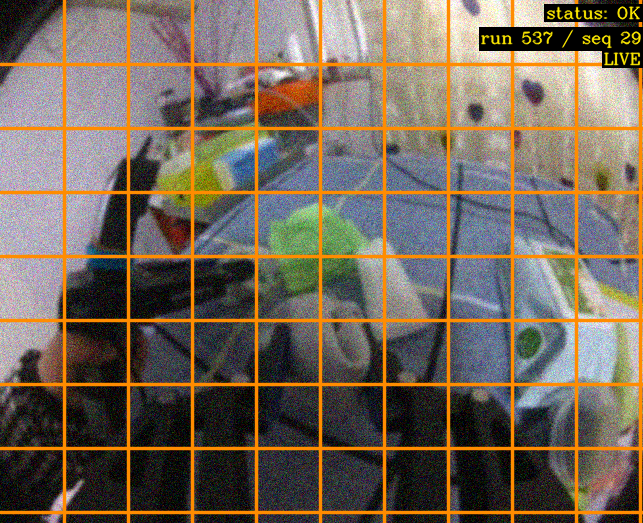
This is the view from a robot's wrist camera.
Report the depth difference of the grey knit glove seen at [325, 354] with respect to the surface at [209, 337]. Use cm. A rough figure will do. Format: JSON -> {"answer_cm": -13}
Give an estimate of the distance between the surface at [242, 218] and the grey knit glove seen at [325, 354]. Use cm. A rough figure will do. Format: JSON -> {"answer_cm": 33}
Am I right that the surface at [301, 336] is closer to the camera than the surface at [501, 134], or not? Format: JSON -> {"answer": true}
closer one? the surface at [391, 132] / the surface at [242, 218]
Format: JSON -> {"answer": "surface at [242, 218]"}
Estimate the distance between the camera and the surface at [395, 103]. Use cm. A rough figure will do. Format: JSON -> {"answer_cm": 45}
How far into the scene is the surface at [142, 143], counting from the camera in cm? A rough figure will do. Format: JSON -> {"answer_cm": 73}
